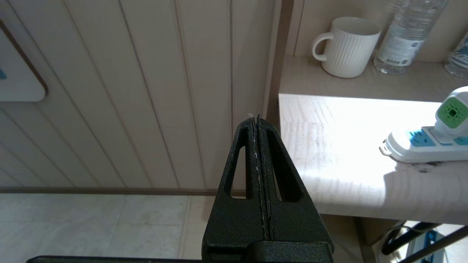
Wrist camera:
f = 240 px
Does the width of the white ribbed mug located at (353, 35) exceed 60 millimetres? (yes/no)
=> yes
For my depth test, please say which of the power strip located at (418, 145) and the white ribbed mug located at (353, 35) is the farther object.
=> the white ribbed mug
